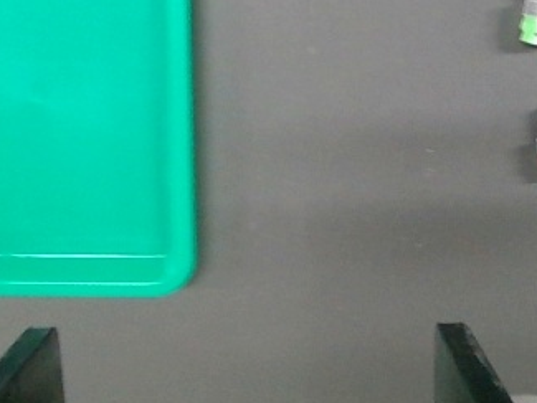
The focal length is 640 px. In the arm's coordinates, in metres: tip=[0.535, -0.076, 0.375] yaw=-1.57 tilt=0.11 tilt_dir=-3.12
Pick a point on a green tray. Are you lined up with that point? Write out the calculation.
Green tray: pixel (15, 15)
Going straight down, the gripper lands at: (277, 109)
Gap right in the image ≈ -0.210 m
Gap up in the image ≈ 0.082 m
Image right, in the arm's axes = (cos(yaw), sin(yaw)) = (cos(-1.57), sin(-1.57)) = (0.001, -1.000)
Image up, in the arm's axes = (-sin(yaw), cos(yaw)) = (1.000, 0.001)
Move = gap right · image right + gap up · image up = -0.210 · (0.001, -1.000) + 0.082 · (1.000, 0.001) = (0.082, 0.210) m
Target = tip + move = (0.535, -0.076) + (0.082, 0.210) = (0.617, 0.134) m
Distance to move = √(0.082² + 0.210²) = 0.225 m
Lined up (within 0.02 m)? 0.225 ≥ 0.02, so no
